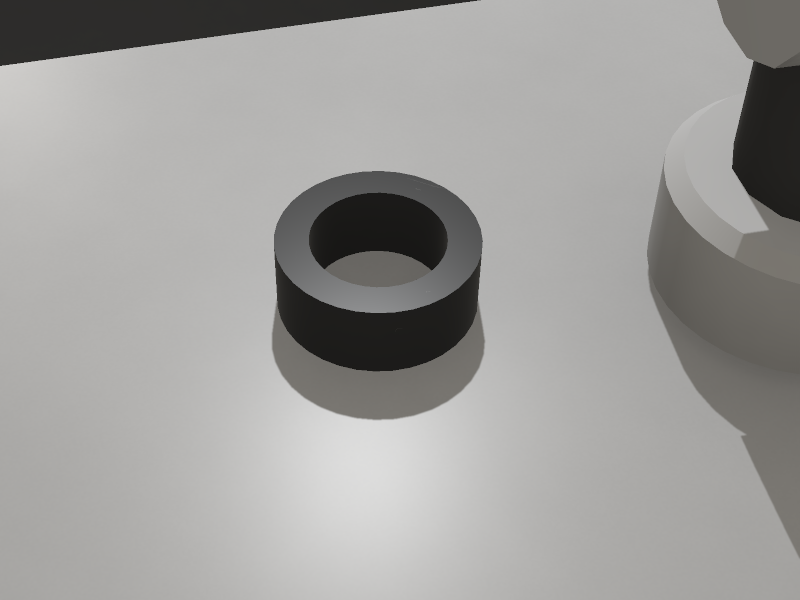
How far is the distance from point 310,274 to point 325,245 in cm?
2.5

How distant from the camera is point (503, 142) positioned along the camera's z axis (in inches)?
14.85

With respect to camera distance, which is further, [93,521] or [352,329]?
[352,329]

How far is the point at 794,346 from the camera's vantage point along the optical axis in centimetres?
30.9

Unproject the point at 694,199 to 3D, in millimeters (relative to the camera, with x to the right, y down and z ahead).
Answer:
(65, -22, 310)

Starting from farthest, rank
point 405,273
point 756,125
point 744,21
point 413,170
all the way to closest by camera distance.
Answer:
point 413,170 → point 405,273 → point 756,125 → point 744,21

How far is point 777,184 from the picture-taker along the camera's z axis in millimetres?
302

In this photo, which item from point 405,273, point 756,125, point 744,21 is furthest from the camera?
point 405,273

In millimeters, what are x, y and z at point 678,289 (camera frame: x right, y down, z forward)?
(64, -2, 322)

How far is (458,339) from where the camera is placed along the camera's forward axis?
324mm

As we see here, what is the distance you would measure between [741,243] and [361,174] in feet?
0.302

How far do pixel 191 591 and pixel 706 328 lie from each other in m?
0.130

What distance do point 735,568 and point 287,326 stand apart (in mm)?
114

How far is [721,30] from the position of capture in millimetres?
416

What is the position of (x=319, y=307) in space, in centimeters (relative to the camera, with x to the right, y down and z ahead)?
(-1.8, 0.2, 30.8)

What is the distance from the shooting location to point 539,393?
0.314 metres

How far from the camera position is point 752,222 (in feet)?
0.996

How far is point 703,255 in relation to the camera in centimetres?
30.8

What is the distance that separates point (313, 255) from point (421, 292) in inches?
1.36

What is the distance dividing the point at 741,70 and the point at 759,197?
0.106 m

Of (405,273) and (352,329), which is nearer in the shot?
(352,329)

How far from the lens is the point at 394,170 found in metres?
0.368
